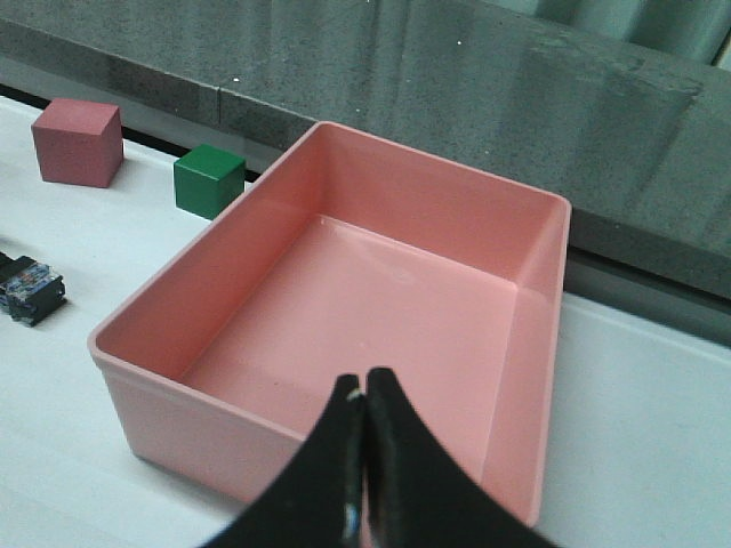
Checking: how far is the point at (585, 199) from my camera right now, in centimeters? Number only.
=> 51.7
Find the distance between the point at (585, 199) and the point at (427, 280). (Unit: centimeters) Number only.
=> 16.1
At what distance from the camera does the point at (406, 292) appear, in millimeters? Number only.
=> 510
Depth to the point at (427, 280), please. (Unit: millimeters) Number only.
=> 530
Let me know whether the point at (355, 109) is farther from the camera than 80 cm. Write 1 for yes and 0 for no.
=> 0
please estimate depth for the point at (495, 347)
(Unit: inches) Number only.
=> 18.8
